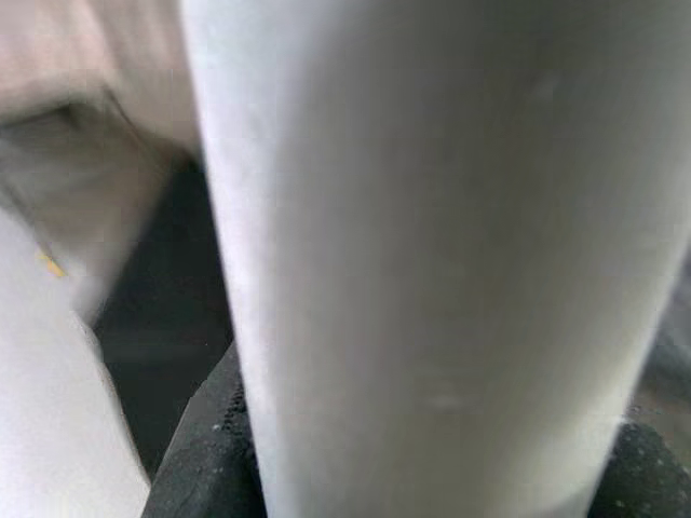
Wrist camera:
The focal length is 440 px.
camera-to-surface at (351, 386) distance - 0.055m
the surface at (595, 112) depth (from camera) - 0.044m
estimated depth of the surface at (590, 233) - 0.048m
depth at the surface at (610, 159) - 0.046m
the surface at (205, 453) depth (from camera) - 0.062m
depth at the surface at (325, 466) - 0.061m
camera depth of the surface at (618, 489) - 0.064m
